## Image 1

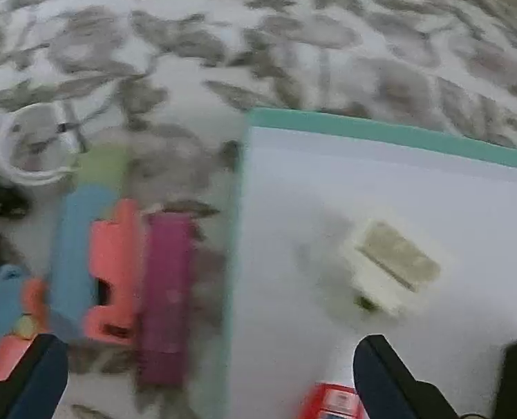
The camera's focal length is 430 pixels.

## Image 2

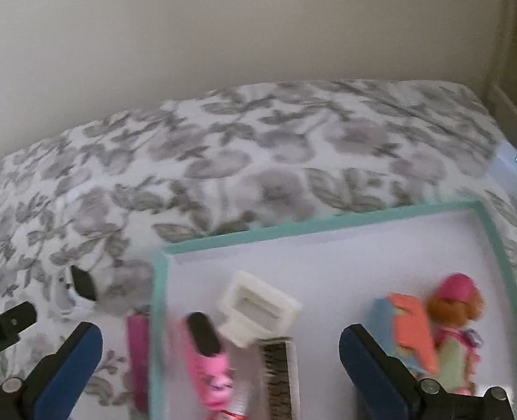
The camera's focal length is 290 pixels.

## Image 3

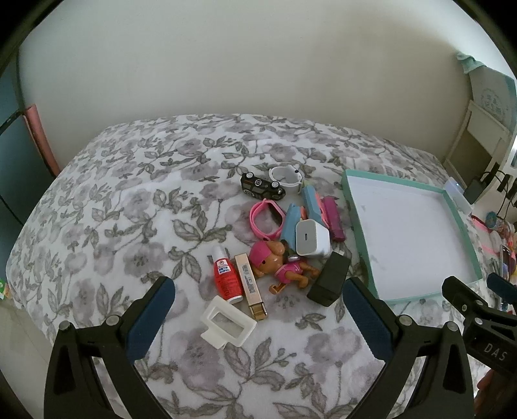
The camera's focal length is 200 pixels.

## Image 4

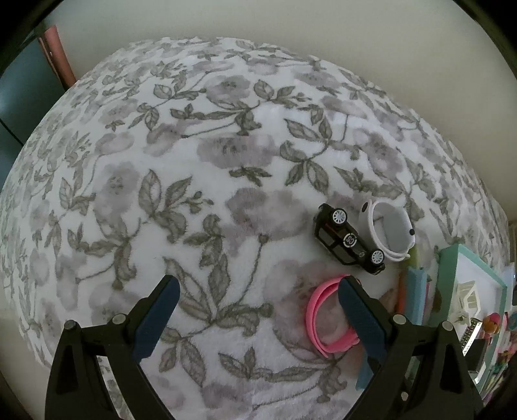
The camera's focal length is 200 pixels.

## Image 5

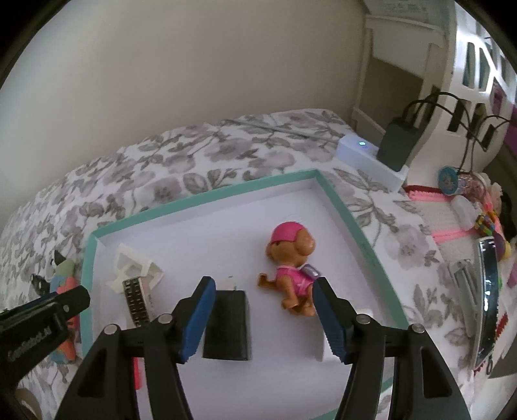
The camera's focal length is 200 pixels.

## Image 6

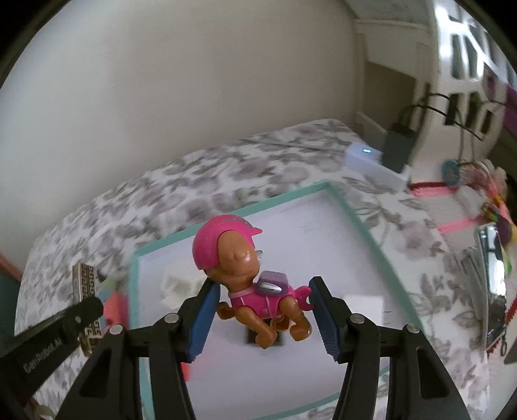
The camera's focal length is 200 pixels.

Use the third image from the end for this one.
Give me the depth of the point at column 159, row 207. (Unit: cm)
16.0 cm

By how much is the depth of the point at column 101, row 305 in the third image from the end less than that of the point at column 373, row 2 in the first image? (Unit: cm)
18.3 cm

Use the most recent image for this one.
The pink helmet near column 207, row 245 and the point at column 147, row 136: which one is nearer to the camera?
The pink helmet near column 207, row 245

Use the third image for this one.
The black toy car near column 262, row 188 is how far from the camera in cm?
29.3 cm

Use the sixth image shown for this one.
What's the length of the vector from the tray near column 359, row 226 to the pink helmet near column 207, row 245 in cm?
18.3 cm

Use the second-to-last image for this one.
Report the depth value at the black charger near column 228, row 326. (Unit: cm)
11.8 cm

